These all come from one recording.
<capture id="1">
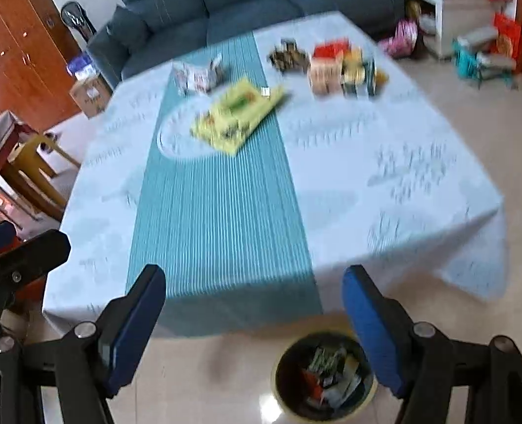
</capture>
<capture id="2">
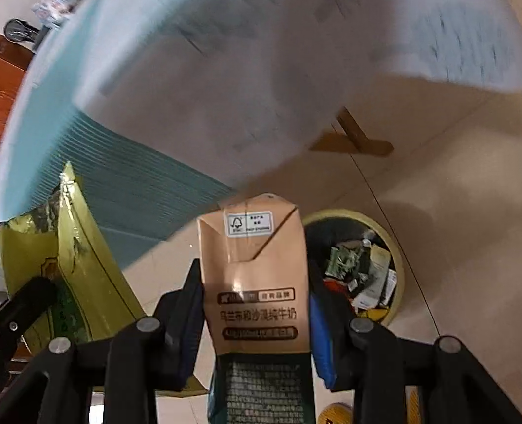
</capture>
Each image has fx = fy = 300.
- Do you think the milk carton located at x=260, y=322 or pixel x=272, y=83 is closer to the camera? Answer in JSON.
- {"estimate": "milk carton located at x=260, y=322"}
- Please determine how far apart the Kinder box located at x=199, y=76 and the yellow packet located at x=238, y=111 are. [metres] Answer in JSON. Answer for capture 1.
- {"estimate_m": 0.150}
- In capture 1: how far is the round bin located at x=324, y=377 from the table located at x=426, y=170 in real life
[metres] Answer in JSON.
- {"estimate_m": 0.626}
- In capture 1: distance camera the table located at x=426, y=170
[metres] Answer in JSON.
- {"estimate_m": 0.325}
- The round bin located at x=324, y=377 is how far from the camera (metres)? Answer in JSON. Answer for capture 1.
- {"estimate_m": 0.710}
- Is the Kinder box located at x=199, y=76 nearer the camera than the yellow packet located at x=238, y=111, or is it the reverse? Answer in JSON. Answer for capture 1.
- {"estimate": "yellow packet"}
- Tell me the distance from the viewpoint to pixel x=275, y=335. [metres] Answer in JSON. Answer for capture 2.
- {"estimate_m": 0.100}
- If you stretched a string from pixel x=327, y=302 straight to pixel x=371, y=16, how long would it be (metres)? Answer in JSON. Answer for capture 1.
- {"estimate_m": 1.727}
